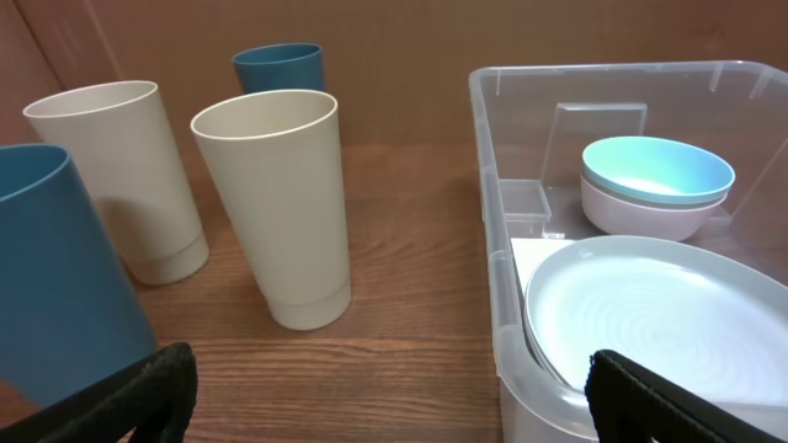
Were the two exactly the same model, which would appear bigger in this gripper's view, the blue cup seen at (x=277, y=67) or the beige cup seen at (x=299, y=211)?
The beige cup
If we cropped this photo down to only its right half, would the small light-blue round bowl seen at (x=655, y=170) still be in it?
Yes
